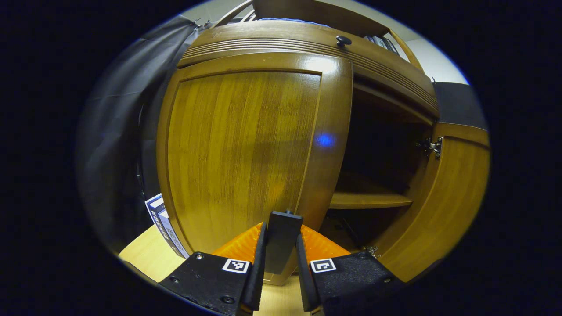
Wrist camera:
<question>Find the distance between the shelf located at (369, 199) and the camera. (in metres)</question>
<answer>0.23</answer>
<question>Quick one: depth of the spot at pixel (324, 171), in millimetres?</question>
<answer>132</answer>
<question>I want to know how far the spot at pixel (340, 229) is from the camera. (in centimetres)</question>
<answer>48</answer>
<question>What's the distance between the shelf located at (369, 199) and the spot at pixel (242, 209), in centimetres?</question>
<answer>23</answer>
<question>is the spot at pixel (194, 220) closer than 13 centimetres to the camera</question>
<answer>no</answer>
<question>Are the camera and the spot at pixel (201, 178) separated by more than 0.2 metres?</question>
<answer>no</answer>
